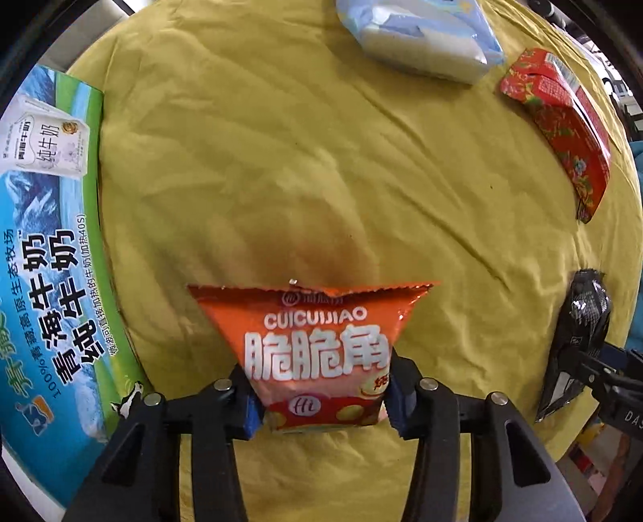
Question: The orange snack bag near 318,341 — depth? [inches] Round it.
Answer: It's 3in away.

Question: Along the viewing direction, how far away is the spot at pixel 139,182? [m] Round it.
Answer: The spot at pixel 139,182 sits about 0.11m away.

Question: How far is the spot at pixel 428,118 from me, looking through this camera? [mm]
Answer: That's 115mm.

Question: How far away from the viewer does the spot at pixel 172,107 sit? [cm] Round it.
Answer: It's roughly 11cm from the lens.

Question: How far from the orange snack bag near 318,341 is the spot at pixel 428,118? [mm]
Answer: 135mm

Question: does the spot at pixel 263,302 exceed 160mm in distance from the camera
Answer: no

